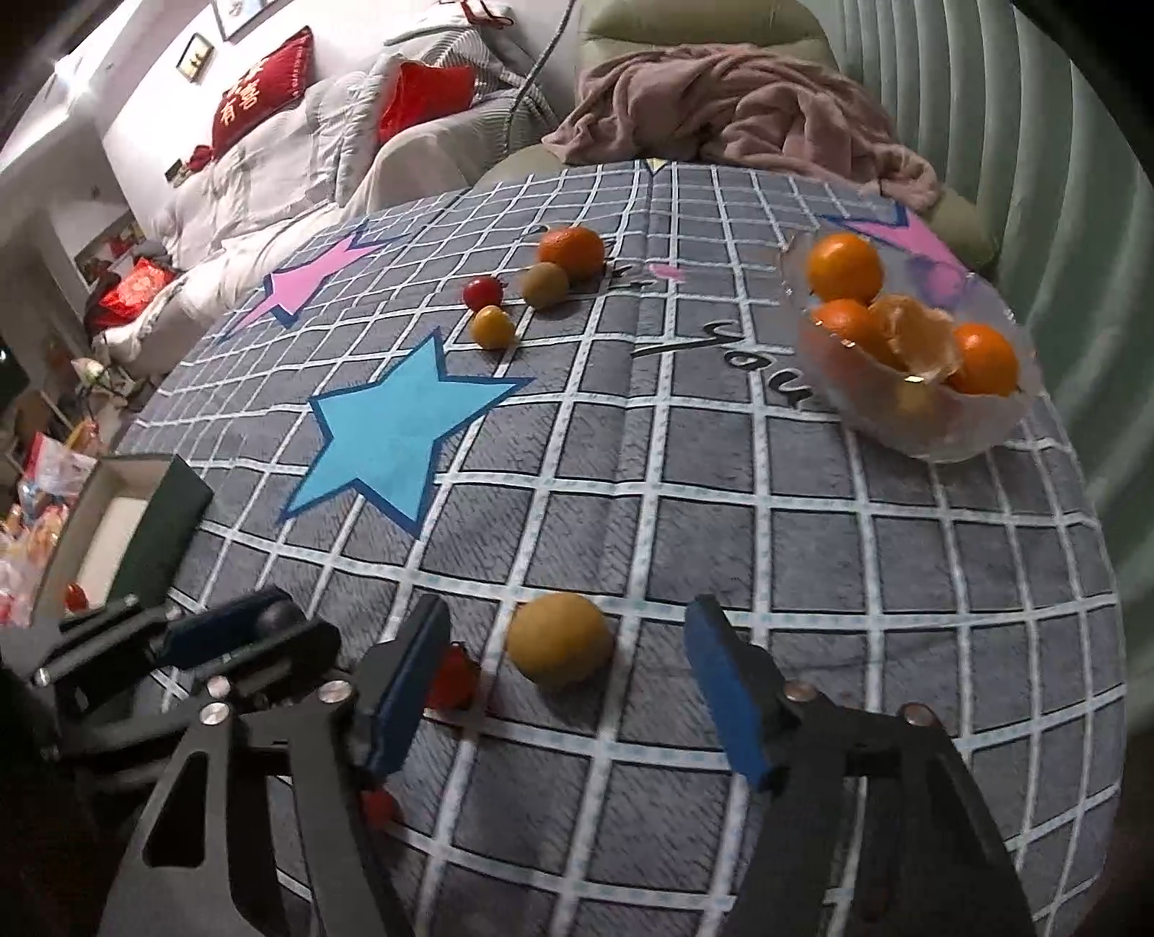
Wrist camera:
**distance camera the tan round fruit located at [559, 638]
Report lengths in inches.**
4.2 in

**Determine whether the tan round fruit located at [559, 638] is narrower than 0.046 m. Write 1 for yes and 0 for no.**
1

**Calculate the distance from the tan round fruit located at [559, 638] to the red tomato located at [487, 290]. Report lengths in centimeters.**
19.8 cm

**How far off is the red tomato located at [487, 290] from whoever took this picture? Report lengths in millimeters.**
229 mm

